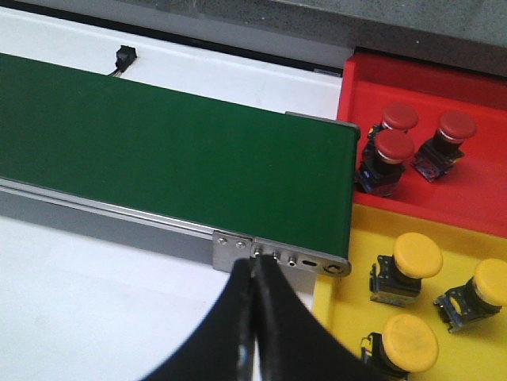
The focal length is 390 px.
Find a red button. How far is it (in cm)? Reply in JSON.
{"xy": [398, 115], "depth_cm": 40.0}
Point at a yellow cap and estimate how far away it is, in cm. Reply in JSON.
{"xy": [409, 340], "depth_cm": 26.4}
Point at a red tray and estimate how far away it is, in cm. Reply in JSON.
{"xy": [467, 198], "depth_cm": 43.6}
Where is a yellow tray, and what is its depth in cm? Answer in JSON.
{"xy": [472, 352], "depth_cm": 33.7}
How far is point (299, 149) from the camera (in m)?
0.37
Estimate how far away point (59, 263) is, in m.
0.36
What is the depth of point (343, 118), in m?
0.46
